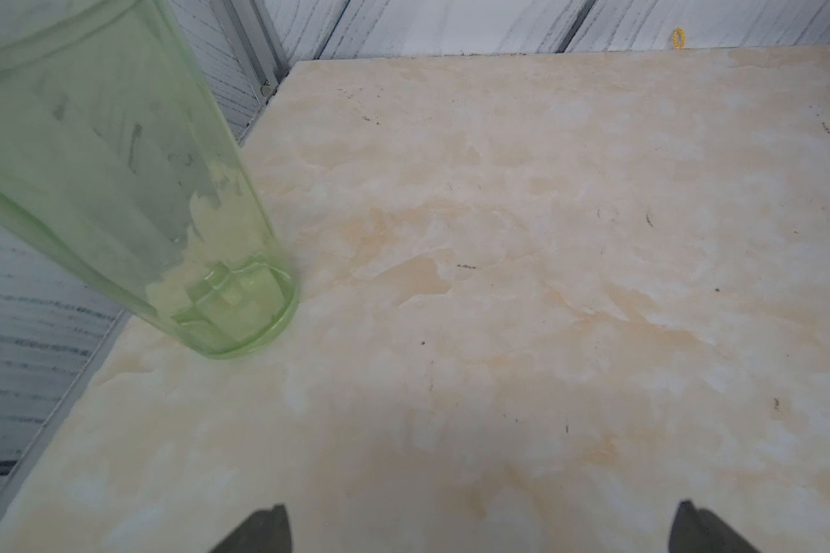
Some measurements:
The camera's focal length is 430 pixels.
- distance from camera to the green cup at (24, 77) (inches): 4.0
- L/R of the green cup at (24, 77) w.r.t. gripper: left
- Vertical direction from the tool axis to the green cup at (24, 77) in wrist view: up
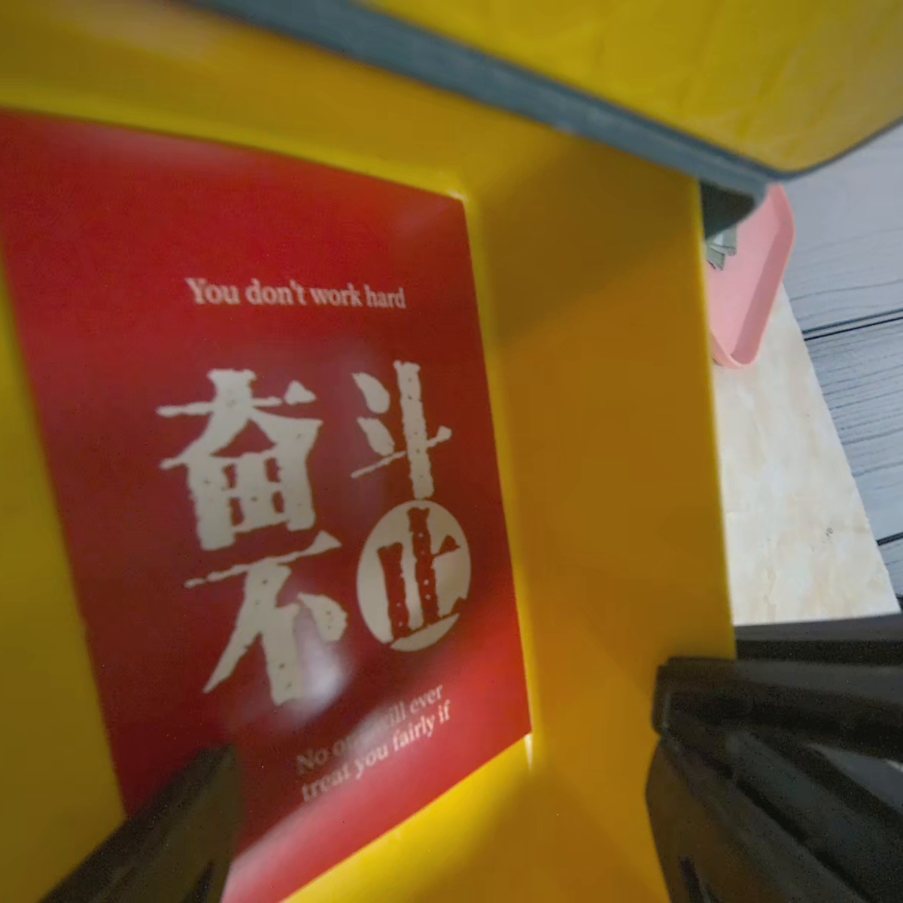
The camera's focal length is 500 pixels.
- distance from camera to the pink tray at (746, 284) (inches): 15.8
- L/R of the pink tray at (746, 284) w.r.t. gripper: right
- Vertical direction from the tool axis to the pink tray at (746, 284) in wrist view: up
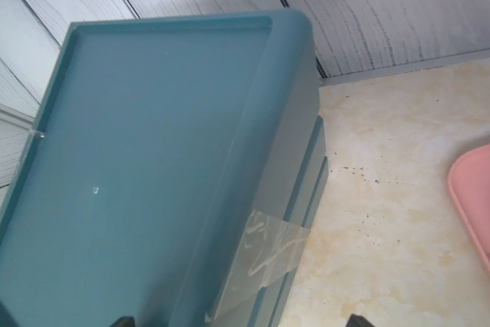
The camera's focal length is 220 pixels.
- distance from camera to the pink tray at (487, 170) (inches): 9.0
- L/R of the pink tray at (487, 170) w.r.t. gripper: right
